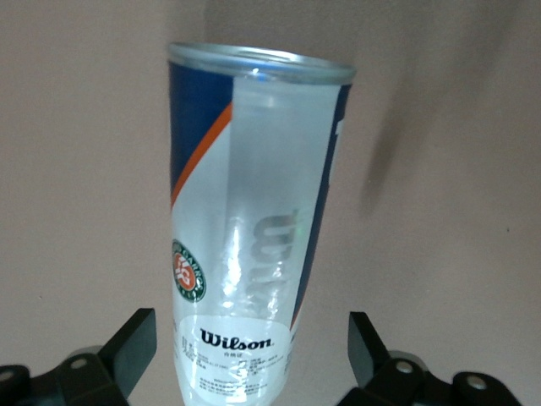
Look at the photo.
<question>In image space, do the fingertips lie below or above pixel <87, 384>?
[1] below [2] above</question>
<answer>[2]</answer>
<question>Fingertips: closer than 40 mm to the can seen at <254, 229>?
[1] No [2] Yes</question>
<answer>[1]</answer>
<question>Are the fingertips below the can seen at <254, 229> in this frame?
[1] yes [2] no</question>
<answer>[1]</answer>
